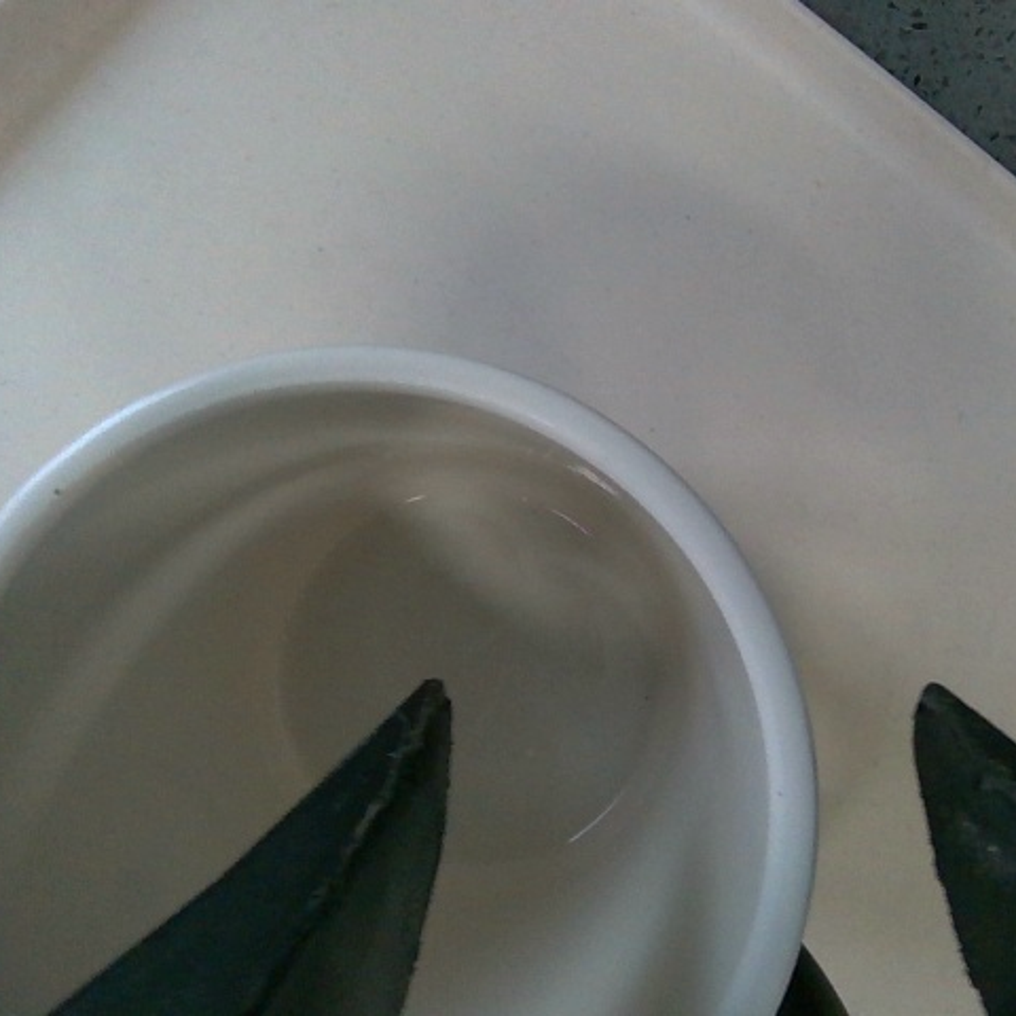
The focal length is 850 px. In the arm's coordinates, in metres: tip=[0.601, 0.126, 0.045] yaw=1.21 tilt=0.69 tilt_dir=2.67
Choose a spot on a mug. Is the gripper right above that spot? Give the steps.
Mug: pixel (572, 551)
Spot straight below the gripper: (680, 707)
Offset right in the picture ≈ -0.010 m
Offset up in the picture ≈ 0.027 m
Picture right, in the arm's axes = (cos(yaw), sin(yaw)) = (cos(1.21), sin(1.21)) = (0.353, 0.936)
Picture up, in the arm's axes = (-sin(yaw), cos(yaw)) = (-0.936, 0.353)
Move = offset right * picture right + offset up * picture up = -0.010 * (0.353, 0.936) + 0.027 * (-0.936, 0.353) = (-0.029, 0.000) m
Goal = tip + move = (0.601, 0.126) + (-0.029, 0.000) = (0.572, 0.126) m
Length of the move = sqrt((-0.029)^2 + 0.000^2) = 0.029 m
Lined up (within 0.02 m)? 0.029 >= 0.02, so no
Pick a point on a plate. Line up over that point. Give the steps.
Plate: pixel (953, 424)
Spot straight below the gripper: (680, 707)
Offset right in the picture ≈ 0.069 m
Offset up in the picture ≈ 0.055 m
Picture right, in the arm's axes = (cos(yaw), sin(yaw)) = (cos(1.21), sin(1.21)) = (0.353, 0.936)
Picture up, in the arm's axes = (-sin(yaw), cos(yaw)) = (-0.936, 0.353)
Move = offset right * picture right + offset up * picture up = 0.069 * (0.353, 0.936) + 0.055 * (-0.936, 0.353) = (-0.027, 0.084) m
Goal = tip + move = (0.601, 0.126) + (-0.027, 0.084) = (0.574, 0.210) m
Length of the move = sqrt((-0.027)^2 + 0.084^2) = 0.088 m
Lined up to begin with (within 0.02 m)? 0.088 >= 0.02, so no
